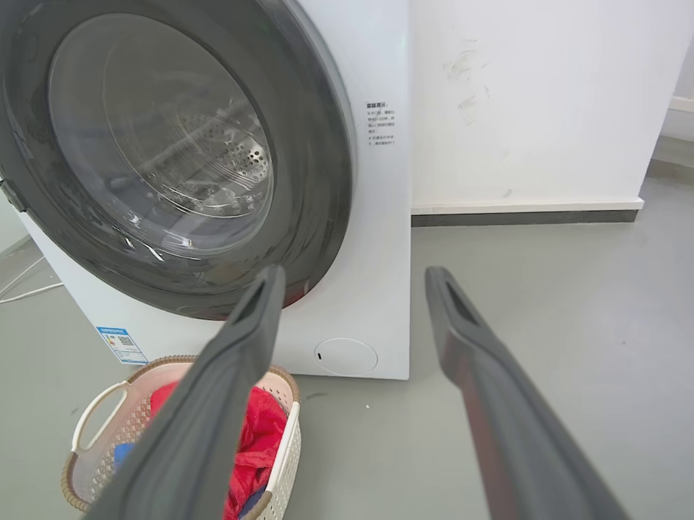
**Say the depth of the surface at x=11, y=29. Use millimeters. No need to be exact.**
356

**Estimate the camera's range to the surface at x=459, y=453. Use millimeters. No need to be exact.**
581

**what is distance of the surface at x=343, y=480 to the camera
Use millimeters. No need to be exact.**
566

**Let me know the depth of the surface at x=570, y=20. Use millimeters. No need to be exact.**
783

